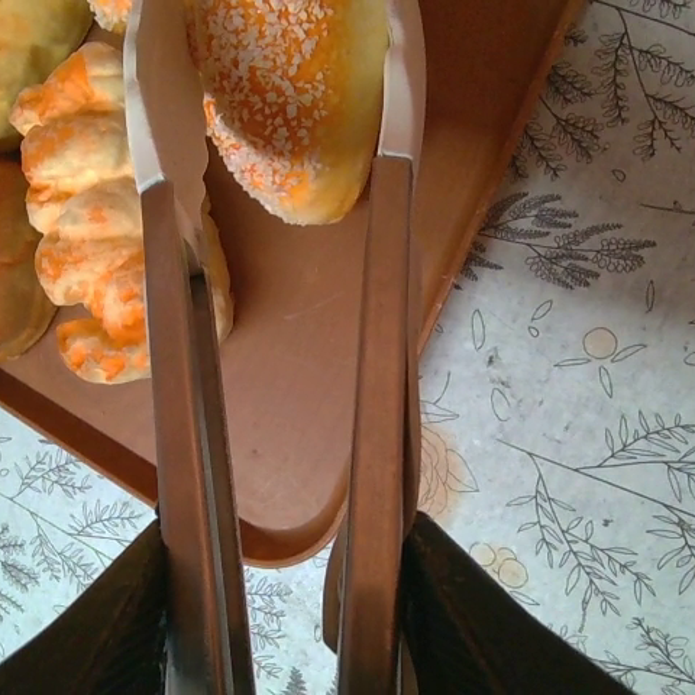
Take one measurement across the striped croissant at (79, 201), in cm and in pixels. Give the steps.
Real size ≈ 10.7 cm
Opposite edges: (62, 62), (103, 382)
Apparent size = √((103 − 62)² + (382 − 62)²) = 323 px
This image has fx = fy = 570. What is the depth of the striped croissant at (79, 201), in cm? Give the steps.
Depth = focal length × real size / apparent size = 570 × 10.7 / 323 = 18.9 cm
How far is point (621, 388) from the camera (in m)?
0.164
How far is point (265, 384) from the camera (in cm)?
20.7
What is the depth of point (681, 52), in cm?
15.4
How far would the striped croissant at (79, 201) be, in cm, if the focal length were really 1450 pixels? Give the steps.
Depth = focal length × real size / apparent size = 1450 × 10.7 / 323 = 48.0 cm
